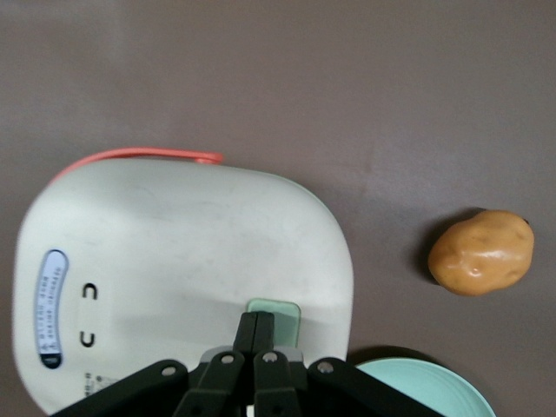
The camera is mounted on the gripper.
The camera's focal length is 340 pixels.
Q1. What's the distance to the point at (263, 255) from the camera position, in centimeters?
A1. 16.1 centimeters.

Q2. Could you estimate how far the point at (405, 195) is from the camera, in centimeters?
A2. 33.4 centimeters.

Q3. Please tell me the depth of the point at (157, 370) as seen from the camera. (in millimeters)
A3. 101 millimeters.

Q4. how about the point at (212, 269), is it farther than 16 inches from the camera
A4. No.

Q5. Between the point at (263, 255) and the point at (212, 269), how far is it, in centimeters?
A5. 2.6 centimeters.

